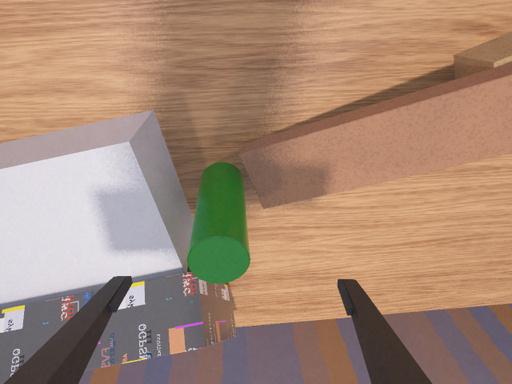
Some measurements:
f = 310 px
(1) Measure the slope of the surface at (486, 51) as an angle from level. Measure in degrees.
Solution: 90
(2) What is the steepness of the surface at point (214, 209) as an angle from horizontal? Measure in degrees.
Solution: 90
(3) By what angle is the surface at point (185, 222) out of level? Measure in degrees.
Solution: 90
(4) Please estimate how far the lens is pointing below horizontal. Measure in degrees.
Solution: 60
